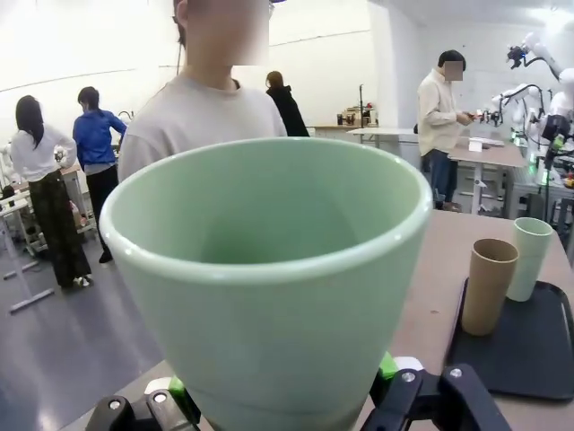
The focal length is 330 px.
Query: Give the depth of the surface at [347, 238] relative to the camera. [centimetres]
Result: From the viewpoint of this photo, the surface at [347, 238] is 10.8 centimetres away.
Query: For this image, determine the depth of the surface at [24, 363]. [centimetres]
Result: The surface at [24, 363] has a depth from the camera of 154.2 centimetres.
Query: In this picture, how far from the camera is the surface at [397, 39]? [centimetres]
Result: The camera is separated from the surface at [397, 39] by 363.3 centimetres.
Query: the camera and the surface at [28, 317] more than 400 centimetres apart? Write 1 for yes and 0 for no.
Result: 0
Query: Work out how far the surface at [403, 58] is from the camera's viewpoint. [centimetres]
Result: The distance between the lens and the surface at [403, 58] is 381.1 centimetres.
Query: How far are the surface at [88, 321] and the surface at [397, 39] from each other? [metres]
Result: As the crow flies, the surface at [88, 321] to the surface at [397, 39] is 4.590 metres.
